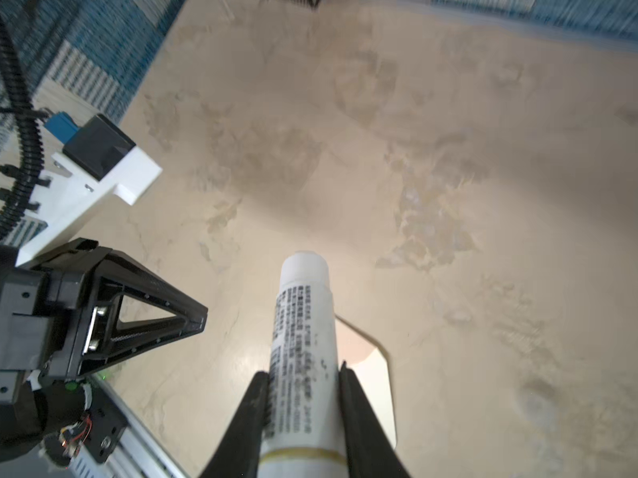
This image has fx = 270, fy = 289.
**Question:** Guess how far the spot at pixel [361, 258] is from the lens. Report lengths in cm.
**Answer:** 36.0 cm.

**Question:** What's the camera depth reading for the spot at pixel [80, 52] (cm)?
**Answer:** 47.1 cm.

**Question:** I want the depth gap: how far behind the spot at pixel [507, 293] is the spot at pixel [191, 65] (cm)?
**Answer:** 17.8 cm.

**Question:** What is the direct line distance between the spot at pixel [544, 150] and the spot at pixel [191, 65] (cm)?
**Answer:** 57.2 cm.

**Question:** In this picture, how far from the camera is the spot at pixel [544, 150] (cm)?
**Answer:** 33.1 cm.

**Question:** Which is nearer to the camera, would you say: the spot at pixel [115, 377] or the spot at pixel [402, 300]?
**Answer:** The spot at pixel [402, 300].

